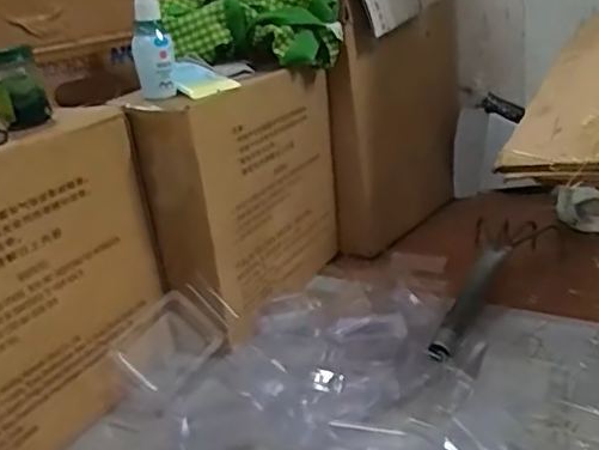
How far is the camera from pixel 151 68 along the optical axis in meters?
0.657

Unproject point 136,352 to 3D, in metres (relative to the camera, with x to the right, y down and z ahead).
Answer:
(-0.164, 0.129, 0.692)

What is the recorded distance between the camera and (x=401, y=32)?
901 mm

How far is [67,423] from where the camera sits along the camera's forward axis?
0.623 meters

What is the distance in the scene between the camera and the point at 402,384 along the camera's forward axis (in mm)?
614

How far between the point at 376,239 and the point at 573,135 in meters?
0.417

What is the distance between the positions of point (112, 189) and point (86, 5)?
323 millimetres

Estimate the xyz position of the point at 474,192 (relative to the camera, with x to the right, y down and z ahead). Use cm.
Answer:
(29.6, -5.6, 111.6)

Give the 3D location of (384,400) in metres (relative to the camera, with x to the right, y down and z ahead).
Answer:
(0.076, 0.155, 0.593)

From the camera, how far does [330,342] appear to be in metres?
0.642

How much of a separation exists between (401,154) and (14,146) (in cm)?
55.0

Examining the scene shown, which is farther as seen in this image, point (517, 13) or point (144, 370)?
point (517, 13)

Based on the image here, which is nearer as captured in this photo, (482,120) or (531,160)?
(531,160)

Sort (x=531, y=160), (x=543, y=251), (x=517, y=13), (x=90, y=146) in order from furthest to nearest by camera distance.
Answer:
(x=517, y=13)
(x=543, y=251)
(x=90, y=146)
(x=531, y=160)

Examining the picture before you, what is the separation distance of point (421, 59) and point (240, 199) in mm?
398

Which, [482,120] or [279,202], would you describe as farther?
[482,120]

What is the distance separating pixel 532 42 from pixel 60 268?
31.58 inches

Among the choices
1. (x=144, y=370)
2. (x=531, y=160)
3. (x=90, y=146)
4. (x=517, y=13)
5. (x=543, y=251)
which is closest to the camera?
(x=531, y=160)

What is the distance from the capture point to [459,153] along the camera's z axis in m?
1.108

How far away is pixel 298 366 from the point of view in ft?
2.052

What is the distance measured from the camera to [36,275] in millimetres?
579

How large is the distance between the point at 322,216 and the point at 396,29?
26.9 centimetres

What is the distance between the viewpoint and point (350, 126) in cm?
86.8
